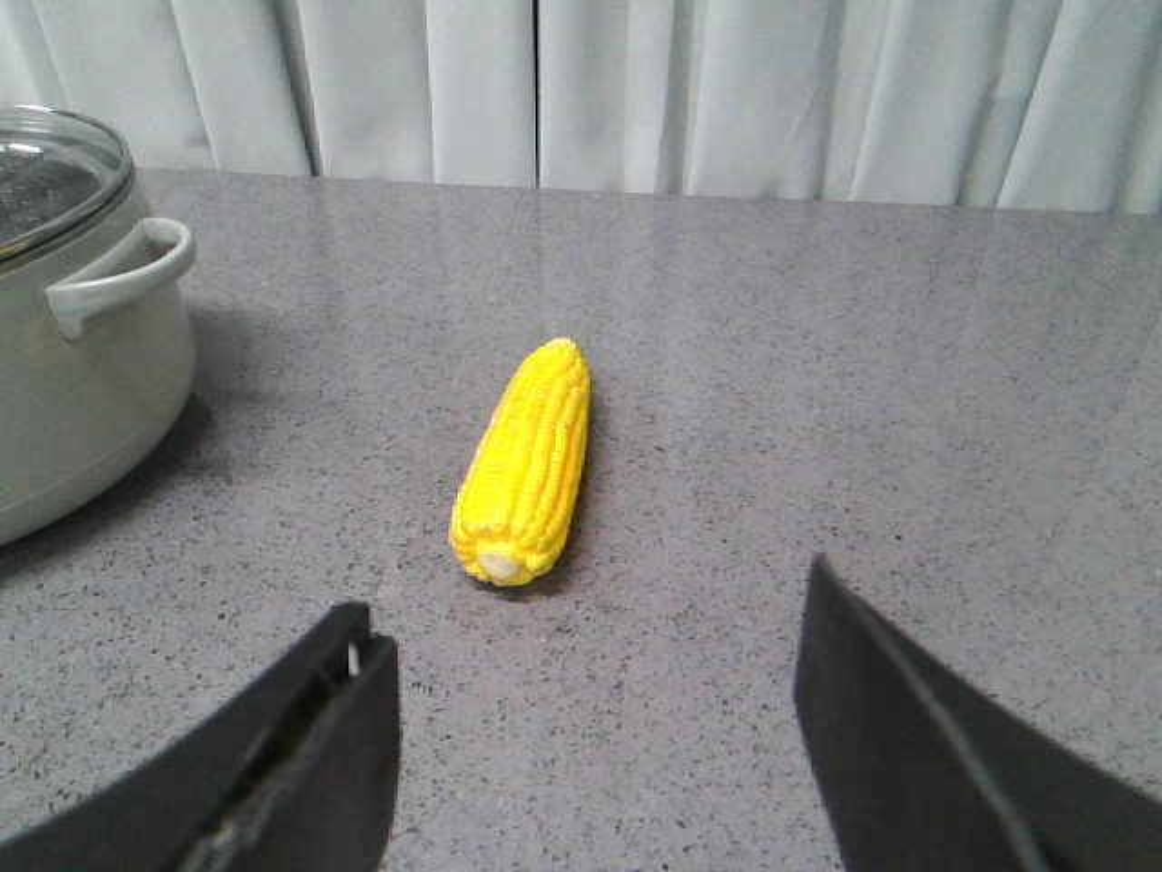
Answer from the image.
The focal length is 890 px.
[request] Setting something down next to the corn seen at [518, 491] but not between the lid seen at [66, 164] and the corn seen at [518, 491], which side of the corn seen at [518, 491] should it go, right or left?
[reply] Right.
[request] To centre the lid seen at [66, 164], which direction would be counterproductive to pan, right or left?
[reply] Right.
